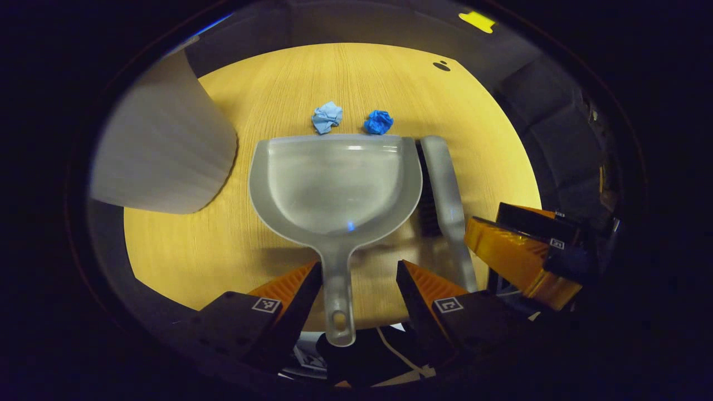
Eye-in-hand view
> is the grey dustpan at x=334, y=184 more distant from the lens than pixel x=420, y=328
Yep
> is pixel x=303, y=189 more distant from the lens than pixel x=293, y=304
Yep
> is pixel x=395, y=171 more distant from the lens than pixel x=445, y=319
Yep
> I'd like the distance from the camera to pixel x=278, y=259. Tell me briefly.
Roughly 18.5 cm from the viewpoint.
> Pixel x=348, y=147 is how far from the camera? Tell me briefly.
19.9 cm, roughly.
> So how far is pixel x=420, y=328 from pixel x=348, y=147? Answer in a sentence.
The distance is about 20.5 cm.
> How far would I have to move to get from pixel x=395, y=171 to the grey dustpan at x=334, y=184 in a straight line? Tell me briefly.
Straight line: 7.2 cm.
